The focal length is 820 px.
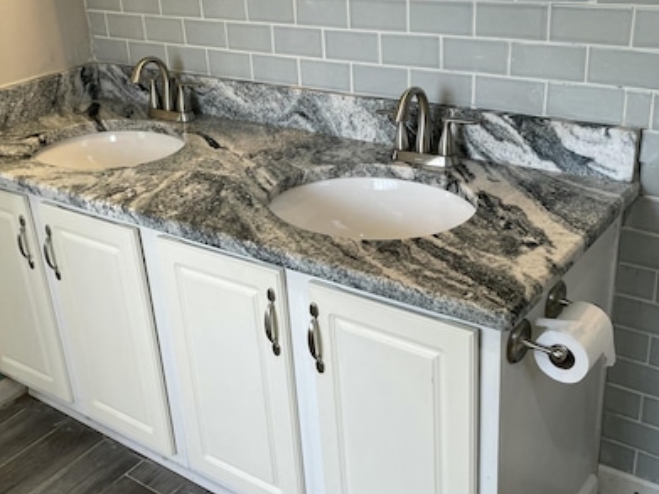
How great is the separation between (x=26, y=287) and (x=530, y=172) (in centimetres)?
123

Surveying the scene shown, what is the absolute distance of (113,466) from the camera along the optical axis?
6.82 feet

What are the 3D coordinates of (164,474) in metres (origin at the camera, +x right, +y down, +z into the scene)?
(-0.41, 0.56, 2.04)

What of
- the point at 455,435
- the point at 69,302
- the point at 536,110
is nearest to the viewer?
the point at 455,435

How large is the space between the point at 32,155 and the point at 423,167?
0.97 m

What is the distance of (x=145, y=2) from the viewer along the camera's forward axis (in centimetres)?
213

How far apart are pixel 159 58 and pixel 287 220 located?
75cm

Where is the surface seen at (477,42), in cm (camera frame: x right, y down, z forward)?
(29, -41, 163)

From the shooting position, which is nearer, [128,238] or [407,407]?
[407,407]

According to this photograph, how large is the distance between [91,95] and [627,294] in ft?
5.08

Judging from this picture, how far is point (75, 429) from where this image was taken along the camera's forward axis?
2.22 m

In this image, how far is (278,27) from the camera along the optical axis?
1.92m

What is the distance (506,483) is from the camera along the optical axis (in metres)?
1.40

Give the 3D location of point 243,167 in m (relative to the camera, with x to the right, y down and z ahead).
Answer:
(-0.19, -0.17, 1.76)

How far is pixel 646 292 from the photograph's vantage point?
164 cm

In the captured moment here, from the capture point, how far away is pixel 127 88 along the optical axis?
2.28 m

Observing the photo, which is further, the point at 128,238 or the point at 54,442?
the point at 54,442

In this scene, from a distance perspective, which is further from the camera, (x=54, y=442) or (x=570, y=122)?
(x=54, y=442)

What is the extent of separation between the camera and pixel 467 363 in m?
1.27

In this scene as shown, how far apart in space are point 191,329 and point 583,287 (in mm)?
771

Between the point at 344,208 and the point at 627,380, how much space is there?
69cm

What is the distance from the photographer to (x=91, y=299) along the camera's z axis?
187cm

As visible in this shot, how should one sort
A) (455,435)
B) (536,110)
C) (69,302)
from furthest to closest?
(69,302) → (536,110) → (455,435)
